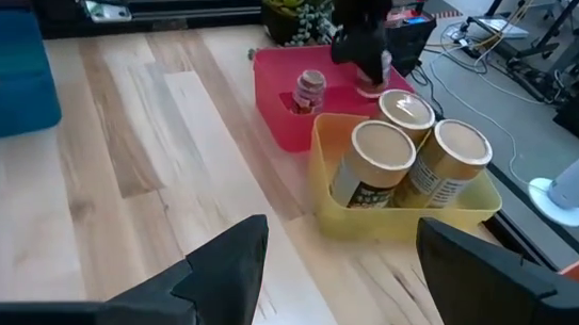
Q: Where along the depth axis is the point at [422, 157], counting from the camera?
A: 33 centimetres
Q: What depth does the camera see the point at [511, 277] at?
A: 6 centimetres
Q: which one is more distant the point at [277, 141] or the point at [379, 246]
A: The point at [277, 141]
